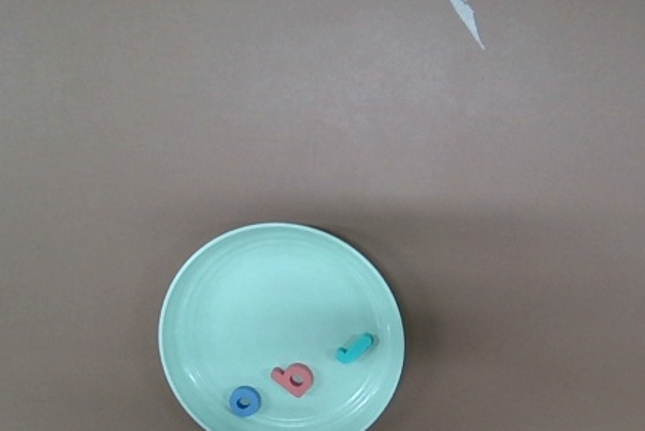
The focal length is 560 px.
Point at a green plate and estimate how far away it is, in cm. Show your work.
Position in the image: (271, 295)
Endpoints: (160, 341), (403, 341)
Apparent size = 403 - 160 = 243 px
Actual size ≈ 19.6 cm
Depth = focal length × actual size / apparent size = 560 × 19.6 / 243 = 45.2 cm
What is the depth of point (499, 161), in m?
0.44
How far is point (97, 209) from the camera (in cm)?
46.2
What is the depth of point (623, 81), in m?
0.43
